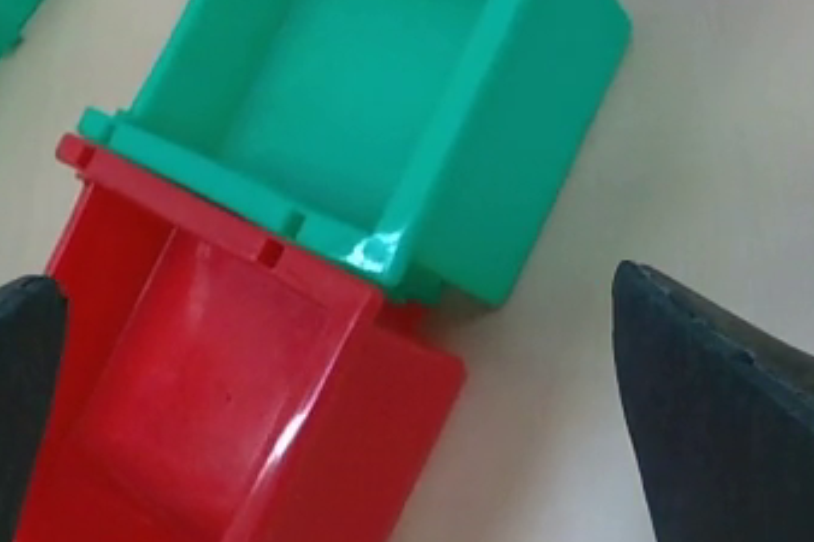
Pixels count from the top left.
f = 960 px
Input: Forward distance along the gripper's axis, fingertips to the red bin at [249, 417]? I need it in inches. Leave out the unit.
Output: 2.6
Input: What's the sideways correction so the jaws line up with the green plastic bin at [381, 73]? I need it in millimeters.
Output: right by 11
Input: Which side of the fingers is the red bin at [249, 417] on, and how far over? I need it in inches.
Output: left by 1.4
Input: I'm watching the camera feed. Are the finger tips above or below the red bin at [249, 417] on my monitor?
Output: above
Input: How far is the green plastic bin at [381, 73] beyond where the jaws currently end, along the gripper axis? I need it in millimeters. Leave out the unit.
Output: 174
